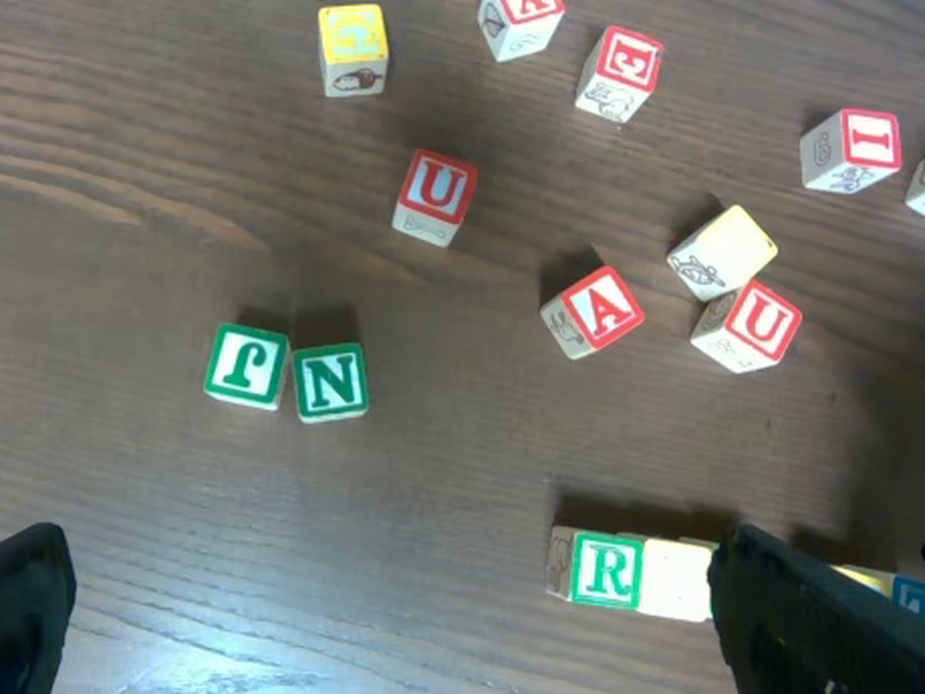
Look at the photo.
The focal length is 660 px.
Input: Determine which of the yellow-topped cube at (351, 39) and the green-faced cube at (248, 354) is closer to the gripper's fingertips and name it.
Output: green-faced cube
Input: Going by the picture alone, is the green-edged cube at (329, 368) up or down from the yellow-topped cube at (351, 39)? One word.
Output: down
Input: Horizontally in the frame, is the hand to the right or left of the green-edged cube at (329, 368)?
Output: right
